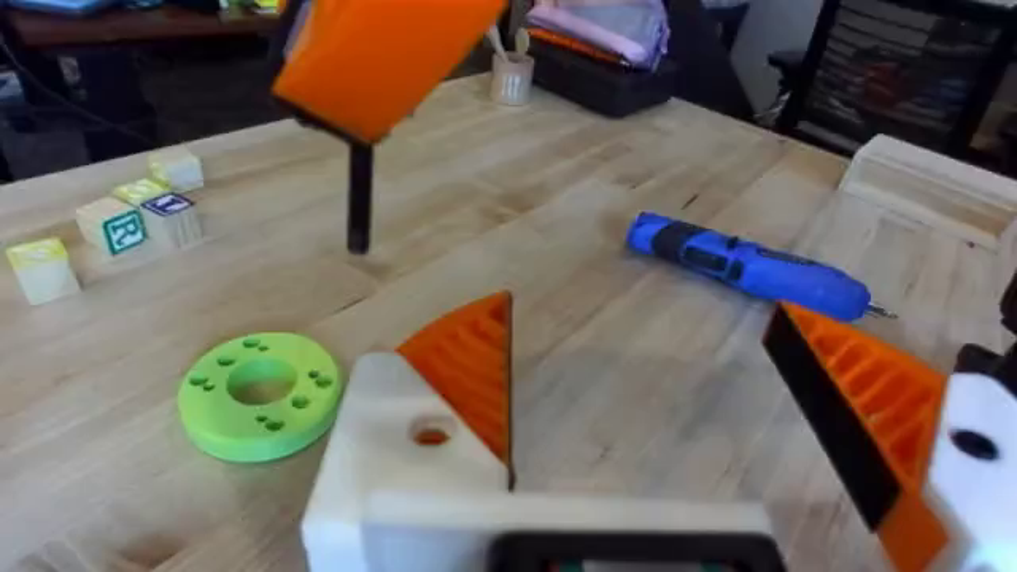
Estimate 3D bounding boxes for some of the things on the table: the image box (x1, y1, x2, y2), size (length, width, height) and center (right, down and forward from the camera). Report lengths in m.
green plastic disc: [178, 332, 345, 462], [0.088, 0.085, 0.021], [-0.146, 0.068, 0.347] m

